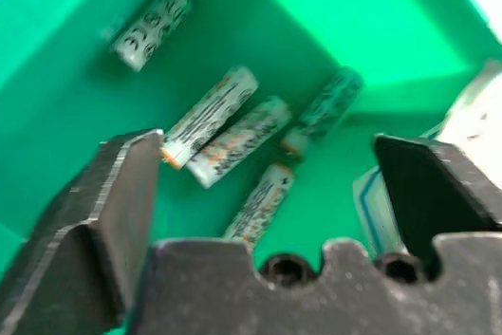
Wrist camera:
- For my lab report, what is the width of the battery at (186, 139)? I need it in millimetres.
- Looks like 19 millimetres.
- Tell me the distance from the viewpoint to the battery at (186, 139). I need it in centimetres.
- 21.4 centimetres or so.
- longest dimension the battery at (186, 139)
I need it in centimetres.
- Approximately 7.3 centimetres.
